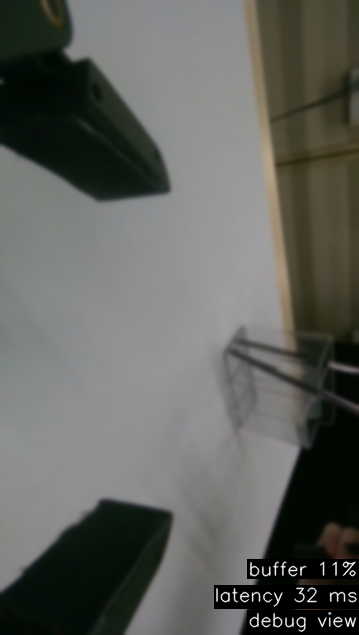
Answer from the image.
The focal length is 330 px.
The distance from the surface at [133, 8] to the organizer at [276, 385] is 326 mm.
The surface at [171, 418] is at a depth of 289 mm.
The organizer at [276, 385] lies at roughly 336 mm from the camera.
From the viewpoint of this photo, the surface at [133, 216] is 228 mm away.
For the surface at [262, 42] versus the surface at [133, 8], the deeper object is the surface at [262, 42].
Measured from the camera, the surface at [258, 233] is 401 mm away.
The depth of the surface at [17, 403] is 170 mm.
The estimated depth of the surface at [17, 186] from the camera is 160 mm.
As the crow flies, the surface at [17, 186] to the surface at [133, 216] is 84 mm.
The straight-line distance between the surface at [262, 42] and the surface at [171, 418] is 1428 mm.
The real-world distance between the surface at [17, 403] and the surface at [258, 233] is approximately 330 mm.
